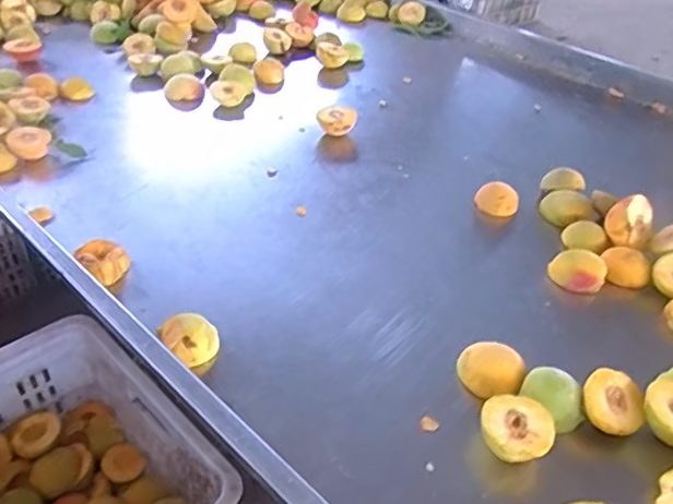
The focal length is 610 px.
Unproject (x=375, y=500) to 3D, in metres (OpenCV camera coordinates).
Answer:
(0.033, 0.213, 0.522)

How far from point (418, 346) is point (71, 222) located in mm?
470

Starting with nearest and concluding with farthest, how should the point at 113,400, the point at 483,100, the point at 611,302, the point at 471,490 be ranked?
the point at 471,490, the point at 611,302, the point at 113,400, the point at 483,100

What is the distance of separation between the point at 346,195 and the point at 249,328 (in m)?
0.293

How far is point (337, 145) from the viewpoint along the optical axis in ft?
3.157

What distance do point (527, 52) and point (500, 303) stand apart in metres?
0.768

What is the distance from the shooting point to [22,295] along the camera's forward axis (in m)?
1.152

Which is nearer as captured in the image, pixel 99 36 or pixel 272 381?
pixel 272 381

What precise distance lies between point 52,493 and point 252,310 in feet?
1.213

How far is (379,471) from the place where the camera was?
1.778 feet

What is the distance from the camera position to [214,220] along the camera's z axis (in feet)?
2.570

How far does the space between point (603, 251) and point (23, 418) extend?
0.785m

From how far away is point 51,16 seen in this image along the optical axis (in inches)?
49.79

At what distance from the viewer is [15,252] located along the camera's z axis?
1116 mm

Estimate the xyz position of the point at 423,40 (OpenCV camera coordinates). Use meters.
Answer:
(0.191, -0.465, 1.342)

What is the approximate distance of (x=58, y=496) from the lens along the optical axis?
30.01 inches

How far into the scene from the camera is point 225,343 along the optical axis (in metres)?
0.634

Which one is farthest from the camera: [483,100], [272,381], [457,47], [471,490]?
[457,47]

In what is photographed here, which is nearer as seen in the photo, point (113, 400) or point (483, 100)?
point (113, 400)

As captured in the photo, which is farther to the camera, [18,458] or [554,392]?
[18,458]

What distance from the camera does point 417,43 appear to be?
52.45 inches

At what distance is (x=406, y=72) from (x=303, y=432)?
0.837m

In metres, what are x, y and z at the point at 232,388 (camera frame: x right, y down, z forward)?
(-0.101, 0.133, 0.593)
